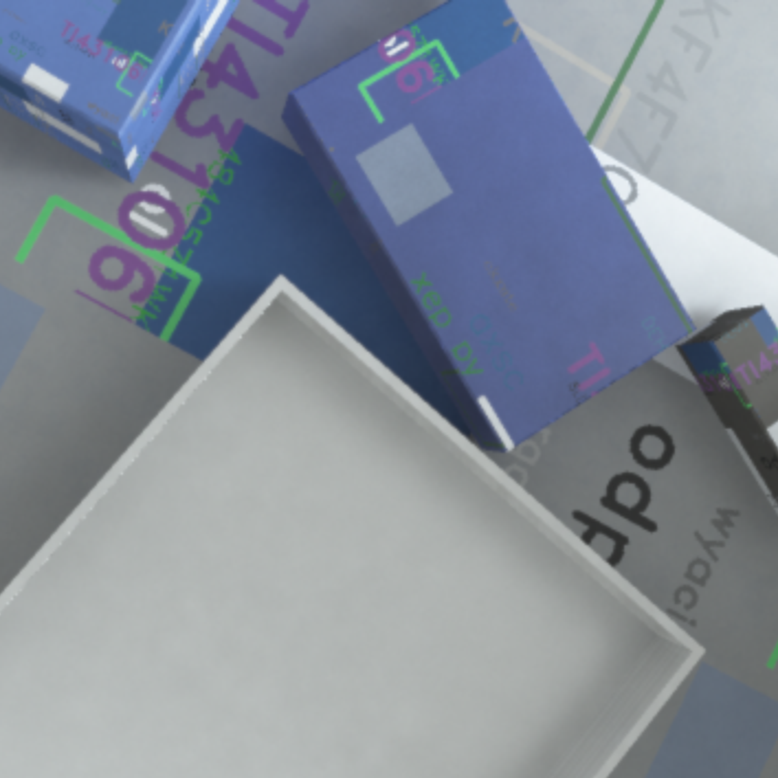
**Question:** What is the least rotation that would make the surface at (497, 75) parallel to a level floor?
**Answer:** 0 degrees

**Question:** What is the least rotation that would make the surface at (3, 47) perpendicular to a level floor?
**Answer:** 90 degrees

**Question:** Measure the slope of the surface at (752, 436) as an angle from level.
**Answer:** 89 degrees

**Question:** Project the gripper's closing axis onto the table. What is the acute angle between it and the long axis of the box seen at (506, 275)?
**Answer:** 59 degrees

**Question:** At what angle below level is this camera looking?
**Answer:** 78 degrees

